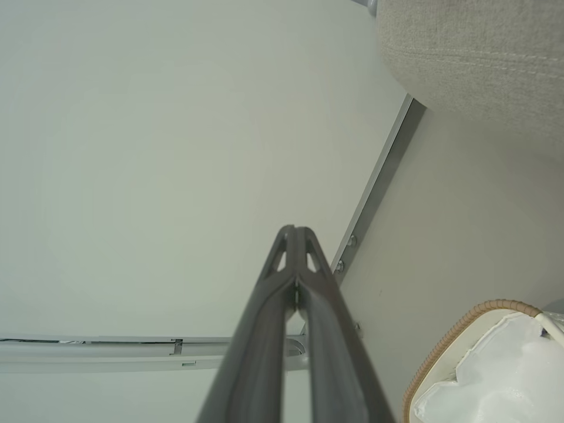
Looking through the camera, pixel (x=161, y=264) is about 743 millimetres away.
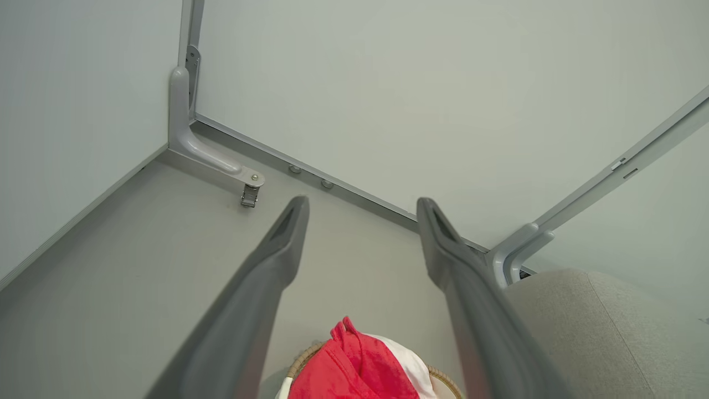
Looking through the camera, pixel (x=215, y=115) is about 630 millimetres away.
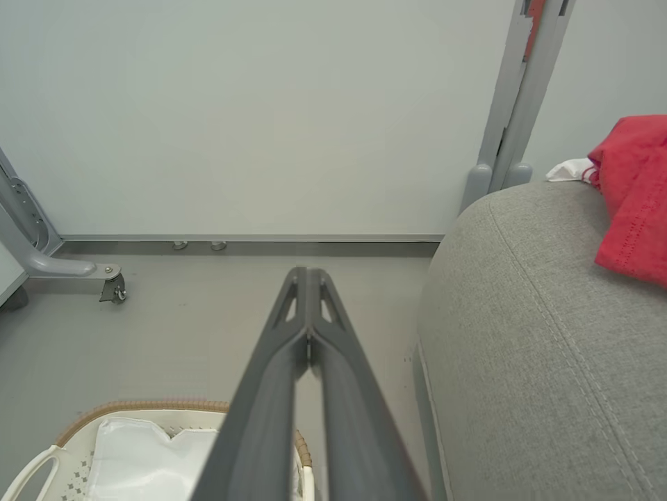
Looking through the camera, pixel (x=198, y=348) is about 591 millimetres away.
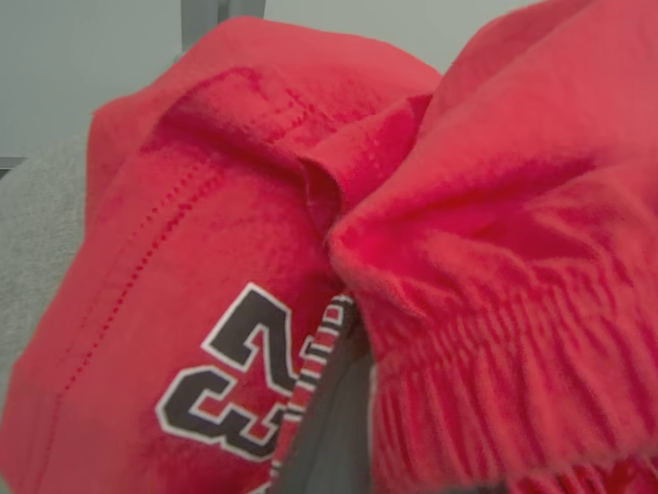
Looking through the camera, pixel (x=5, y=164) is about 494 millimetres away.
